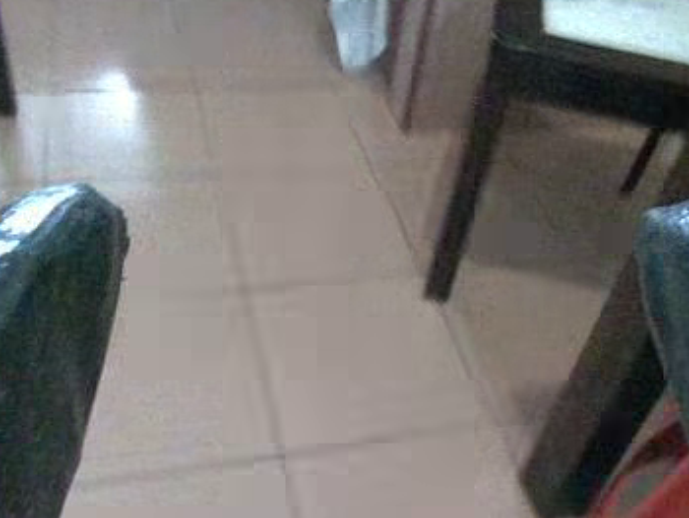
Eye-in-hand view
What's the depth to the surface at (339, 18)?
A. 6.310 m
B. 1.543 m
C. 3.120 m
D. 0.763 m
B. 1.543 m
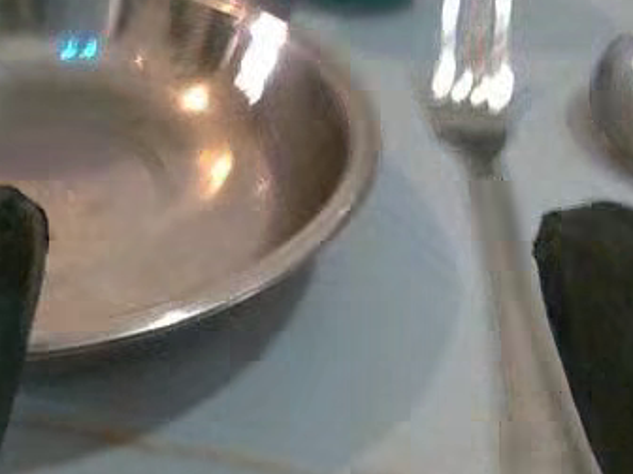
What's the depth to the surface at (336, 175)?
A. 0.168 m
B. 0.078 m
A. 0.168 m
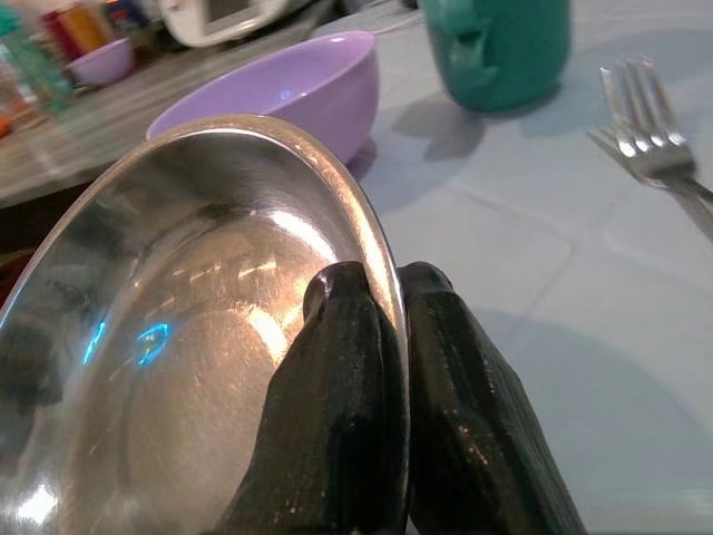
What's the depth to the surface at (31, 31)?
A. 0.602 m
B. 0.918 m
B. 0.918 m
